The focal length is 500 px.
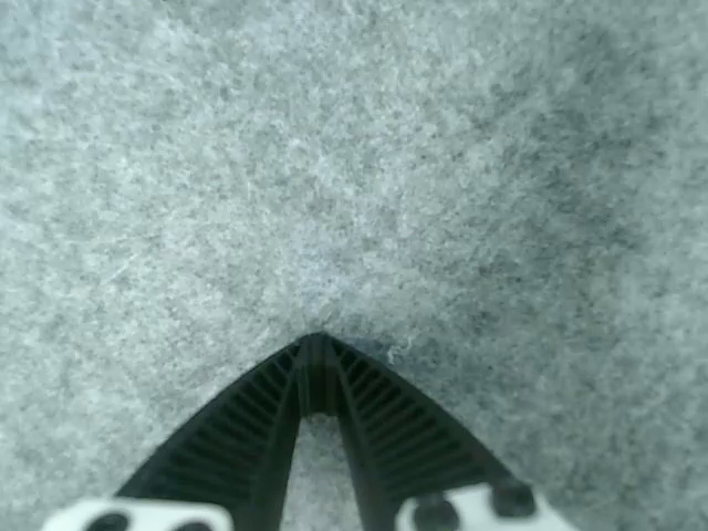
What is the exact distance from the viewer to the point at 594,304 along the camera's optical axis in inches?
5.55

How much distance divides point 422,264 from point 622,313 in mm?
59

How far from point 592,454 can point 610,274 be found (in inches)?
2.15

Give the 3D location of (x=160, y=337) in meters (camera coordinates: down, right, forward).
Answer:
(0.020, -0.052, 0.138)

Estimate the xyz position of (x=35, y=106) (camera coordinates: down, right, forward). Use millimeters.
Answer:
(-40, -79, 125)

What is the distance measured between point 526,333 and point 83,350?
123 mm

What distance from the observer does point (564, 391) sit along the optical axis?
0.146 m

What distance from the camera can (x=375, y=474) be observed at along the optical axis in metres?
0.084

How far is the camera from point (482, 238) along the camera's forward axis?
136mm

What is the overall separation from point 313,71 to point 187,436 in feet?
0.296

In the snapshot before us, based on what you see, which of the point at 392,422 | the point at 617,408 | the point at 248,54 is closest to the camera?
the point at 392,422

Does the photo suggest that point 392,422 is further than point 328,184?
No

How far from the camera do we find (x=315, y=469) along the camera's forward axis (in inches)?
5.92

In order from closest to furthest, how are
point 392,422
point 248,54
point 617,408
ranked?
point 392,422, point 248,54, point 617,408

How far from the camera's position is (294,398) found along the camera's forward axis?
0.112 metres

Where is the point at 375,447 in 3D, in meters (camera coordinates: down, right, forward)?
(0.033, 0.004, 0.090)

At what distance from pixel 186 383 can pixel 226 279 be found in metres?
0.032

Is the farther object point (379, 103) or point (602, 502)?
point (602, 502)

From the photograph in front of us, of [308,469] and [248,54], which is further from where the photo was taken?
[308,469]

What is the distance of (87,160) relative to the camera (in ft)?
0.419

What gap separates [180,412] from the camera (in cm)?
14.3

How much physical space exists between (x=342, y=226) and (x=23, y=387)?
0.099 m

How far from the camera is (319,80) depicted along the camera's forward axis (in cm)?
12.8
